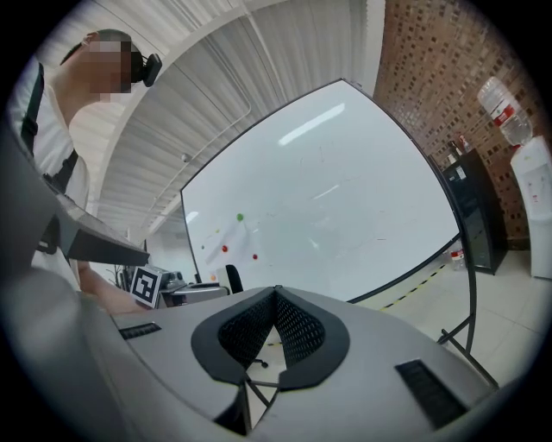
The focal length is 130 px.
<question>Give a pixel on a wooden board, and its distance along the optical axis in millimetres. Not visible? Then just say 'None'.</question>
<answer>None</answer>
<question>Tell me which of the point at (284,203) and the point at (349,239) is more distant from the lens.</question>
<answer>the point at (284,203)</answer>
<question>At which pixel can you see the board, and how far away, in millimetres? Not visible? Then just say 'None'.</question>
<answer>(345,189), 452 mm</answer>
<question>Which one is less deep in the scene, the point at (160,262) or the point at (195,230)?</question>
<answer>the point at (195,230)</answer>
